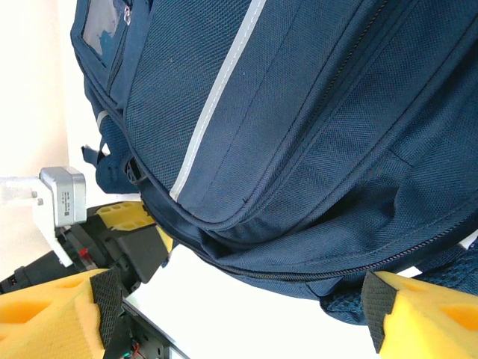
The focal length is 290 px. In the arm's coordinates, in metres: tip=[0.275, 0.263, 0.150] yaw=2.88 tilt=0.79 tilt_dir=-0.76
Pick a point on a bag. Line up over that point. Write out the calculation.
Bag: at (294, 137)
Spot straight below the gripper: (332, 236)
Error right in the image ≈ -0.017 m
Error up in the image ≈ 0.047 m
Image right, in the arm's axes = (cos(yaw), sin(yaw)) = (cos(2.88), sin(2.88)) = (-0.966, 0.259)
Image up, in the arm's axes = (-sin(yaw), cos(yaw)) = (-0.259, -0.966)
Move = error right · image right + error up · image up = -0.017 · (-0.966, 0.259) + 0.047 · (-0.259, -0.966) = (0.004, -0.050) m
Target = tip + move = (0.275, 0.263) + (0.004, -0.050) = (0.279, 0.213) m
Length of the move = √(0.004² + (-0.050)²) = 0.050 m
Lined up before the move (within 0.02 m)? 0.050 ≥ 0.02, so no
